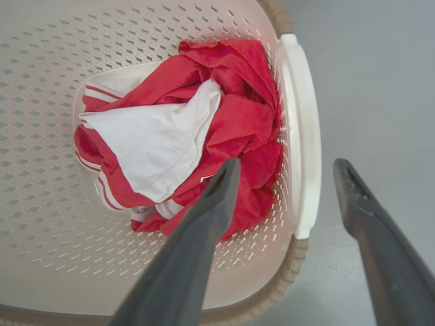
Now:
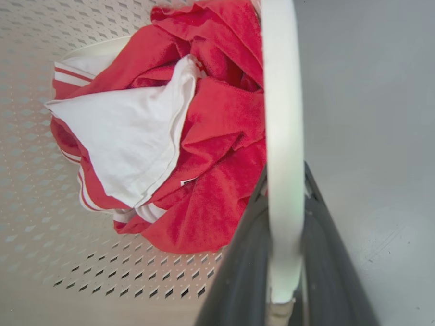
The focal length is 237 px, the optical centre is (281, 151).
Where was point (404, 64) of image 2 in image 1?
[393, 81]
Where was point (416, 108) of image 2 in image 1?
[409, 142]
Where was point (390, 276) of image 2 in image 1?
out of view
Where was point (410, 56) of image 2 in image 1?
[401, 72]
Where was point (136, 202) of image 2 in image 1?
moved
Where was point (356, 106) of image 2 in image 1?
[331, 138]
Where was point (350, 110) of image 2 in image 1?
[322, 144]
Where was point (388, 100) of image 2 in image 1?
[374, 130]
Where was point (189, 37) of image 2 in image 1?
moved
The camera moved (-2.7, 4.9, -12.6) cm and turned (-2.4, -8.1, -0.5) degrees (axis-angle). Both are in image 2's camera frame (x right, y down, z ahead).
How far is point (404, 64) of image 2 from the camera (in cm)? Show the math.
In image 1: (393, 81)
Lens distortion: small
With the camera's turn undone = (393, 81) rotated by (2.4, 8.1, 0.5) degrees = (440, 65)
Disparity in x = 440 - 404 = 36 px
Pixels from centre = 440 - 281 = 159 px
Depth = (focal length · move right - pixels from centre · move ahead) / disparity = (237 · (-2.7) - 159 · (-12.6)) / 36 = (-639.9 - (-2003.4)) / 36 = 1363.5 / 36 = 37.9 cm
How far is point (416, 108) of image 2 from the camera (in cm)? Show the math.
In image 1: (409, 142)
Lens distortion: small
With the camera's turn undone = (409, 142) rotated by (2.4, 8.1, 0.5) degrees = (457, 132)
Disparity in x = 457 - 416 = 41 px
Pixels from centre = 457 - 281 = 176 px
Depth = (focal length · move right - pixels from centre · move ahead) / disparity = (237 · (-2.7) - 176 · (-12.6)) / 41 = (-639.9 - (-2217.6)) / 41 = 1577.7 / 41 = 38.5 cm
